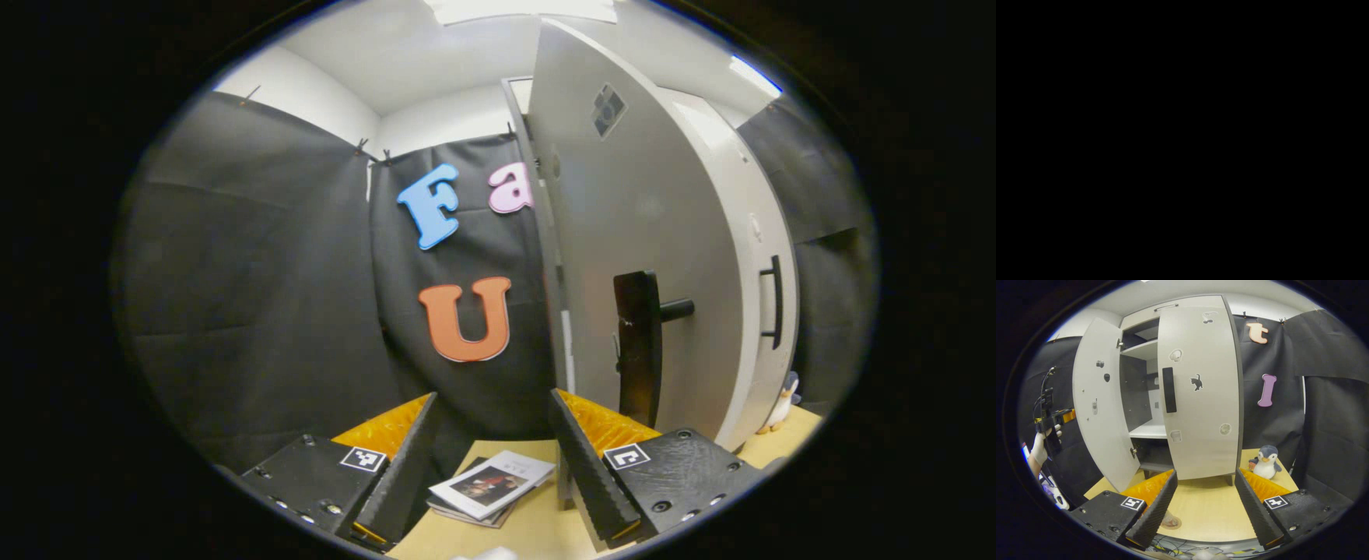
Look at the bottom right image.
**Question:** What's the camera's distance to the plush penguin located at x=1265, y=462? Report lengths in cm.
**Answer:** Roughly 46.2 cm.

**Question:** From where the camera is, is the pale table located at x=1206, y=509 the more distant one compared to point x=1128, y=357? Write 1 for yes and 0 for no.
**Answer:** 0

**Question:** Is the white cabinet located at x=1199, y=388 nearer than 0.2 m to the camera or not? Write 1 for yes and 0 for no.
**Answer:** 0

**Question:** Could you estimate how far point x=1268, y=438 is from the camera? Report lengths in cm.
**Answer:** That's 86.6 cm.

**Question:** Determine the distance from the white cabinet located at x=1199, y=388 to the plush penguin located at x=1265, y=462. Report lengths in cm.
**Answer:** approx 48.8 cm

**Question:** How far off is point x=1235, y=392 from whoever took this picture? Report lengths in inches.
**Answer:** I'd estimate 14.5 in.

